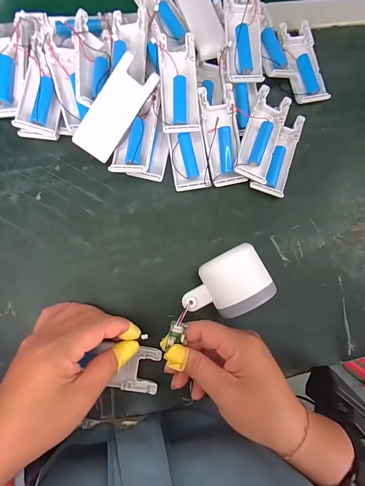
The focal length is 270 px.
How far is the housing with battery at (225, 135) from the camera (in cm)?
30.0
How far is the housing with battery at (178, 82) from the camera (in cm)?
28.7
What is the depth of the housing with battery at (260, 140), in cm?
30.4
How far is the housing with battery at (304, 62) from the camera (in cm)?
33.5
